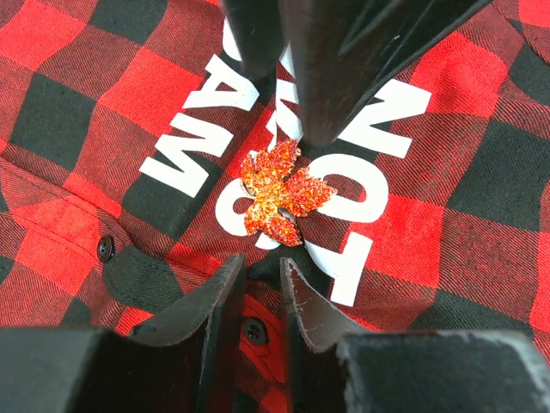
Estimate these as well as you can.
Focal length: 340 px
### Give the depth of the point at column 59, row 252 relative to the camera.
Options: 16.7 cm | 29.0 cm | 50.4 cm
16.7 cm

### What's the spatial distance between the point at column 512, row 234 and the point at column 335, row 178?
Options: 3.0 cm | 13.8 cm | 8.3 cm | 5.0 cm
8.3 cm

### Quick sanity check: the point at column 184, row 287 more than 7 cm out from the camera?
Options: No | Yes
Yes

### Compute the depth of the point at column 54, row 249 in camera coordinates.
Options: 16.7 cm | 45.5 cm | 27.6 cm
16.7 cm

